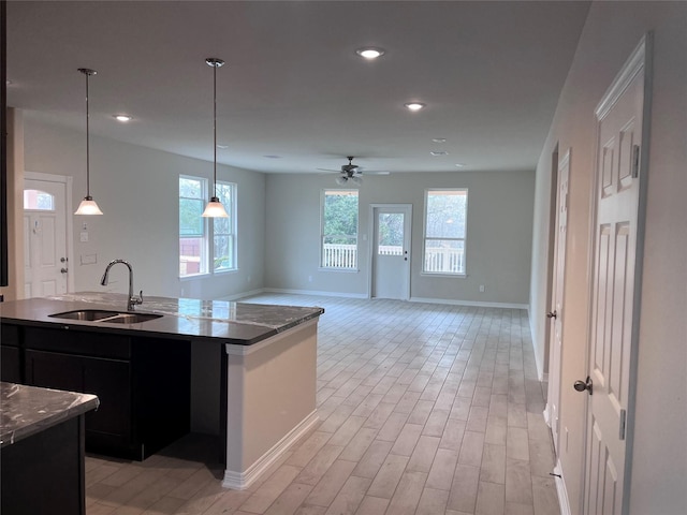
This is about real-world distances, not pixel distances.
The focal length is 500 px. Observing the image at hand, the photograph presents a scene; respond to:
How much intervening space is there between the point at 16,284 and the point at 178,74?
9.83ft

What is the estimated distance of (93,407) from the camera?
1660mm

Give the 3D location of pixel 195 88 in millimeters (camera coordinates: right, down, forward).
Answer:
(-1163, -1333, 3941)

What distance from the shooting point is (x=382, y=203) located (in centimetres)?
1007

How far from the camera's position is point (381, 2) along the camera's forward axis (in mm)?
2361

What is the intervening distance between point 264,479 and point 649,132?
2690 millimetres

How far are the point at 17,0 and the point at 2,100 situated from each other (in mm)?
1599

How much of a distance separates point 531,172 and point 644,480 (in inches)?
343

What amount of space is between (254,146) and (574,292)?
5142 millimetres

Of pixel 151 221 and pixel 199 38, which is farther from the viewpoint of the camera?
pixel 151 221

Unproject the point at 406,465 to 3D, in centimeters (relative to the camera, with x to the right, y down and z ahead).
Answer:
(40, 132, 318)

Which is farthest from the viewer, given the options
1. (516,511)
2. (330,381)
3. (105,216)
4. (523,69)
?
(105,216)

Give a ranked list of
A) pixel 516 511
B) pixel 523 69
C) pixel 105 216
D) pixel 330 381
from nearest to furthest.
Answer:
1. pixel 516 511
2. pixel 523 69
3. pixel 330 381
4. pixel 105 216

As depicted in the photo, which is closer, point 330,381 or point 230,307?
point 230,307

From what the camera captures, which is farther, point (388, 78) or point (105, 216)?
point (105, 216)

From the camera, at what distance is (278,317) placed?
3.39 m

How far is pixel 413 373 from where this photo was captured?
5129mm

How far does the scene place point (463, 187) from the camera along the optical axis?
9.55 m

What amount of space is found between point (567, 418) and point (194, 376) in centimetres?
241

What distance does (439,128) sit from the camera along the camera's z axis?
209 inches

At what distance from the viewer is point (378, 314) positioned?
849 centimetres

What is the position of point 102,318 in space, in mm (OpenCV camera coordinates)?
(-1725, 434, 3580)

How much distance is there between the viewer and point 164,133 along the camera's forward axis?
5996 mm
